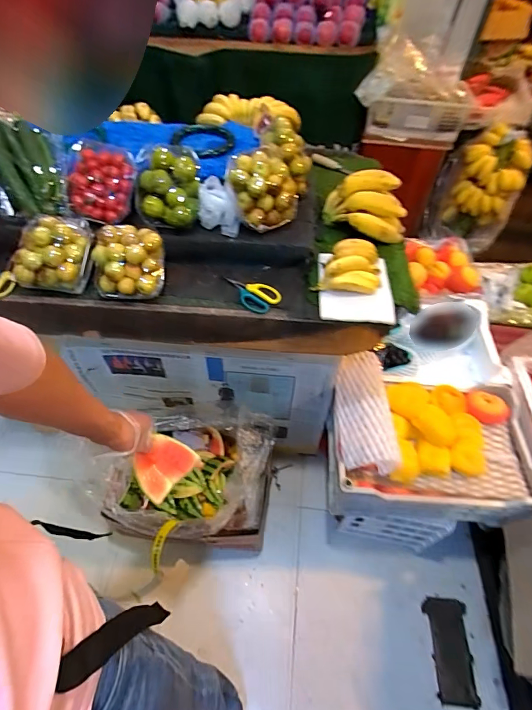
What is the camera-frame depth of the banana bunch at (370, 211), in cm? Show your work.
Edge pixels: (322, 211), (407, 211)
Real span parallel to the image plane ≈ 19.7 cm
Apparent span = 407 - 322 = 85 px
Focal length ≈ 380 px
Distance from the camera = focal length · real span / apparent span = 380 · 19.7 / 85 = 88.1 cm
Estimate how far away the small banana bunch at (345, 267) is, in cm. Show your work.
Edge pixels: (319, 279), (379, 279)
Real span parallel to the image plane ≈ 12.7 cm
Apparent span = 379 - 319 = 60 px
Distance from the camera = focal length · real span / apparent span = 380 · 12.7 / 60 = 80.4 cm
